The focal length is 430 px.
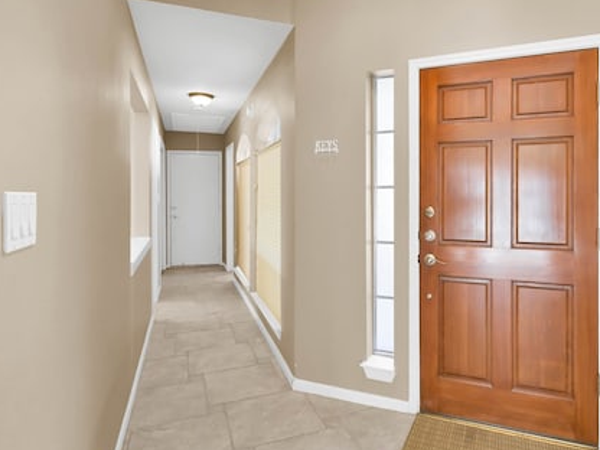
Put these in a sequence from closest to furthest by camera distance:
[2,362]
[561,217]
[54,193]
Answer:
[2,362] → [54,193] → [561,217]

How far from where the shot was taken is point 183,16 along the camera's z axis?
276cm

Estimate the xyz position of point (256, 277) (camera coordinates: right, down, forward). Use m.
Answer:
(-0.46, 0.57, 4.86)

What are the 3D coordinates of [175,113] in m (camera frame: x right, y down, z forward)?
(-1.66, -1.53, 5.99)

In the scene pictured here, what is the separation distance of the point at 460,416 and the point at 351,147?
1665mm

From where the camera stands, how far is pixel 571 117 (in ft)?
6.49

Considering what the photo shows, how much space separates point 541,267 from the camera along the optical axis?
2100mm

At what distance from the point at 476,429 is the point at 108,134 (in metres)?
2.35

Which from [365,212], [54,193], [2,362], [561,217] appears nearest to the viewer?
[2,362]

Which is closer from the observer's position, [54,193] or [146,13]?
[54,193]

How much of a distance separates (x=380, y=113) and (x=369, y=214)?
64cm

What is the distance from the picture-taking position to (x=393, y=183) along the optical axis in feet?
8.39

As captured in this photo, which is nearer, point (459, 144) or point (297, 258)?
point (459, 144)

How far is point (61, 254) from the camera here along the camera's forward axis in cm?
129

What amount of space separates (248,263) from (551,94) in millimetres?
3928

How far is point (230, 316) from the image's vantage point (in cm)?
466

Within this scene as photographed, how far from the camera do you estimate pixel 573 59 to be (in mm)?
1955

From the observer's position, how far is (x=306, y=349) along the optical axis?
9.35 ft

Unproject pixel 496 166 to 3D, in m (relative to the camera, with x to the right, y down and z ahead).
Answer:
(1.06, -0.31, 2.18)

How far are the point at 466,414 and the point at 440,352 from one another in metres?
0.35

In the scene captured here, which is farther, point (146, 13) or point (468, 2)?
point (146, 13)

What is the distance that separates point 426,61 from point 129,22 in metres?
1.79

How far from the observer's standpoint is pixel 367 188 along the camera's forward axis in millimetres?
2563
